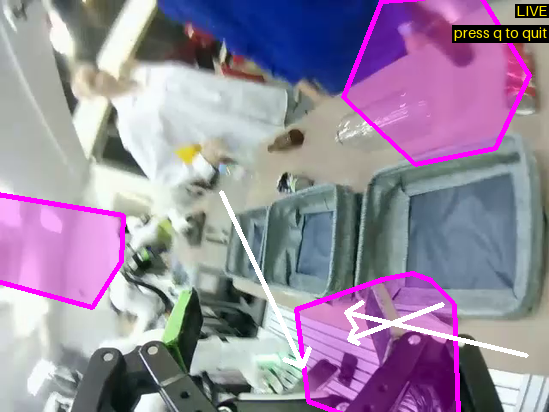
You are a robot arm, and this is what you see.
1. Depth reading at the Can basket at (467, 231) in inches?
It's 15.6 inches away.
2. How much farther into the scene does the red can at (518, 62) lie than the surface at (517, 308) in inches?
2.8 inches farther.
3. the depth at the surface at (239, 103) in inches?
It's about 49.7 inches away.
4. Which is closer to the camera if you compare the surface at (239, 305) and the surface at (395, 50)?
It looks like the surface at (395, 50) is nearer.
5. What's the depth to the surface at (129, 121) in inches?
Approximately 44.1 inches.
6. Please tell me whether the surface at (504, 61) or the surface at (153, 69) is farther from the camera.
the surface at (153, 69)
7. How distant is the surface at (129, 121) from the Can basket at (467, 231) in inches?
It comes to 47.2 inches.
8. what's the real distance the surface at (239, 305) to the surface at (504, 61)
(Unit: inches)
My estimate is 99.3 inches.
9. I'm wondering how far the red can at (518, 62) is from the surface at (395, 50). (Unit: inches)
About 14.6 inches, straight-line.
